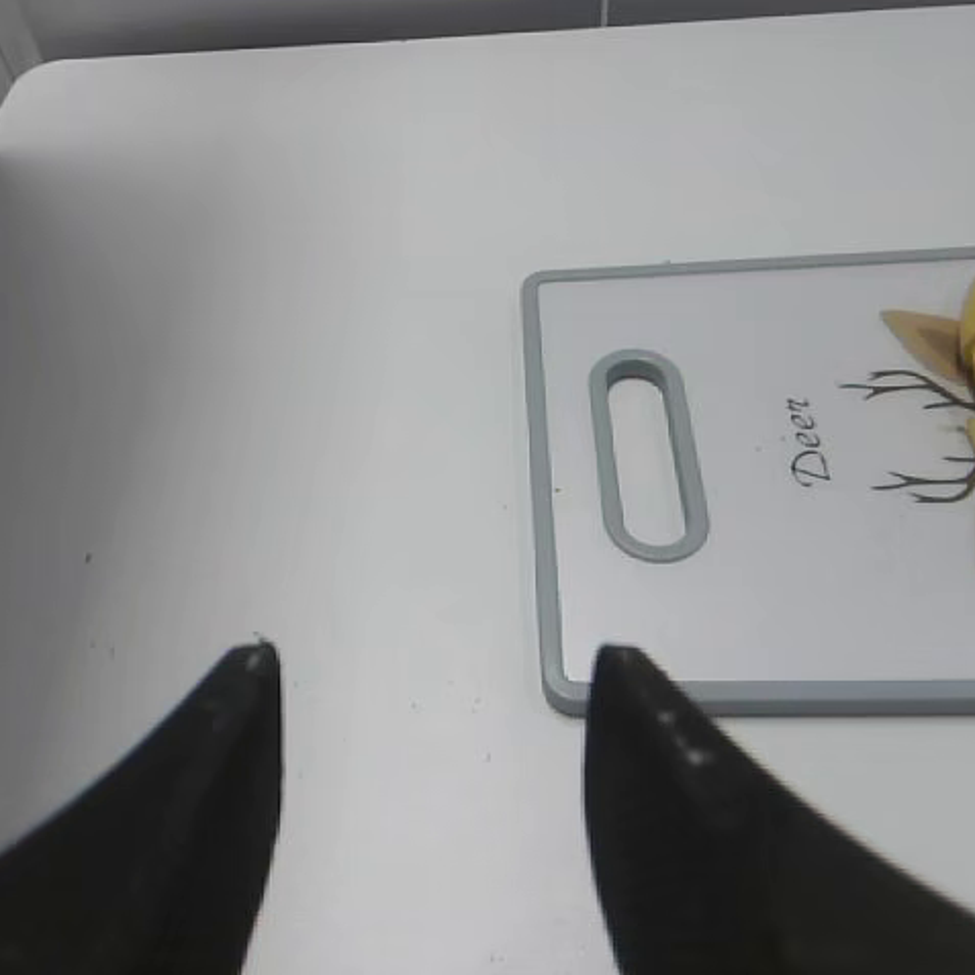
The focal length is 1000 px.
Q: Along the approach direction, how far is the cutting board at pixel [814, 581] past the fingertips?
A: 22.8 cm in the pointing direction.
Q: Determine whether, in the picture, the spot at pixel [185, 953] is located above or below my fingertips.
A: The spot at pixel [185, 953] appears below the fingertips in the picture.
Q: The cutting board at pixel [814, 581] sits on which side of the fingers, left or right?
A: My answer: right.
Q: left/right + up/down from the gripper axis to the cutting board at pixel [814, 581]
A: It's 14.3 cm right and 10.1 cm down in the gripper's frame.
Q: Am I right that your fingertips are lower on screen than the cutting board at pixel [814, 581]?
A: Yes.
